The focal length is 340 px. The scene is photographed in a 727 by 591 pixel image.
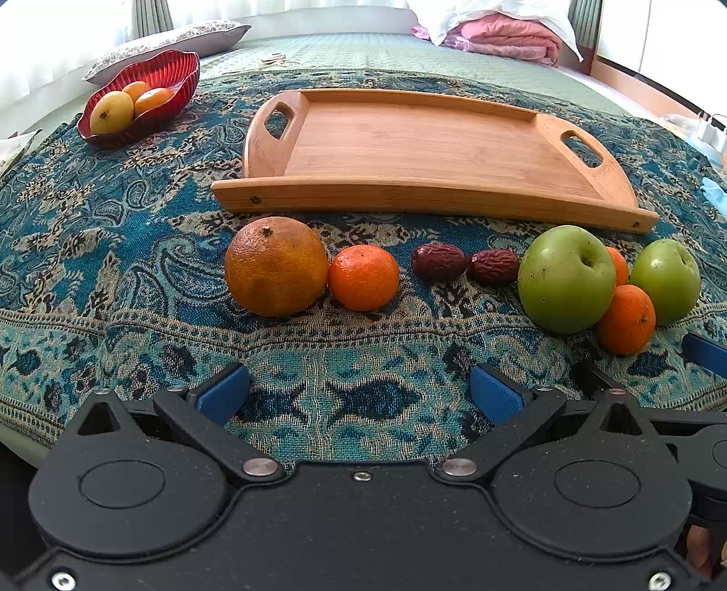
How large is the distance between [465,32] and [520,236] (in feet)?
4.190

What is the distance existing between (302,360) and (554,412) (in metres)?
0.110

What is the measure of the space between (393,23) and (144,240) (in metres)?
1.692

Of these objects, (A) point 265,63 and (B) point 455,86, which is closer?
(B) point 455,86

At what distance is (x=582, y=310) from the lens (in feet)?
0.472

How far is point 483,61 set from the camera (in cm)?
88.4

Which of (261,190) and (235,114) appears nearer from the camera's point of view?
(261,190)

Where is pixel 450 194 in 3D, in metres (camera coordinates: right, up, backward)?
(0.060, 0.062, -0.219)

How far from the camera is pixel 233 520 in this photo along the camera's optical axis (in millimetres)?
44

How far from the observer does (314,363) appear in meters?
0.151

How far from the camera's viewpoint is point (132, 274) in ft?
0.575

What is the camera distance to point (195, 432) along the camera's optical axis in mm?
68

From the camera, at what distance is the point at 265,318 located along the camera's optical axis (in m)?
0.168

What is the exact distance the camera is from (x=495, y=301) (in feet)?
0.581

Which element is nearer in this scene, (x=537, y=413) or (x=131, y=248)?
(x=537, y=413)

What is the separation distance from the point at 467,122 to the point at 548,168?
11.9 cm

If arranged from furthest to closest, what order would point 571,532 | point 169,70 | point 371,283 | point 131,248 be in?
point 169,70
point 131,248
point 371,283
point 571,532

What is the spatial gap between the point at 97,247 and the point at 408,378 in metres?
0.235

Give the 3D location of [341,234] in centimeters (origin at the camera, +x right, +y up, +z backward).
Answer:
(-1.3, 3.4, -21.7)

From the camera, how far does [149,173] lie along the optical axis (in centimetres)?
28.7

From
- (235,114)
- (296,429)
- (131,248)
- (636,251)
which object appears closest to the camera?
(296,429)

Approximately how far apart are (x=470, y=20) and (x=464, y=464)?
1498 millimetres

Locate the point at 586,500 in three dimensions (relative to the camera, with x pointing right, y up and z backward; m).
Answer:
(0.041, -0.039, -0.042)
